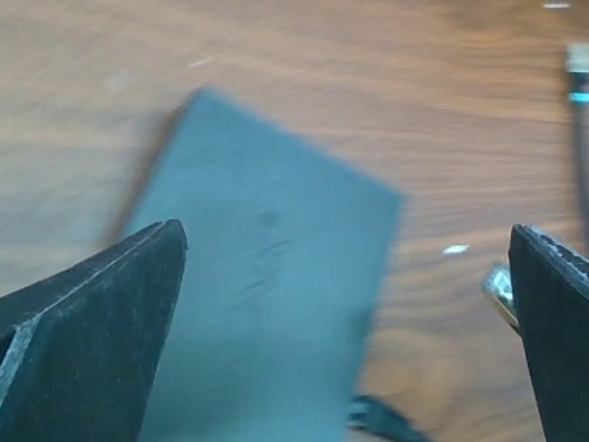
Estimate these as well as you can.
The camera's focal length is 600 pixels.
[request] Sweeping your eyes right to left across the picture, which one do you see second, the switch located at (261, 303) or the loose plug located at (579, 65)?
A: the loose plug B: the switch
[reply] B
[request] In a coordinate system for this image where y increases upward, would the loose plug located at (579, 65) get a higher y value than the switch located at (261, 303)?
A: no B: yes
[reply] B
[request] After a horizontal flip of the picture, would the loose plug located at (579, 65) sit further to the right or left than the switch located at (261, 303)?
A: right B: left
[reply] B
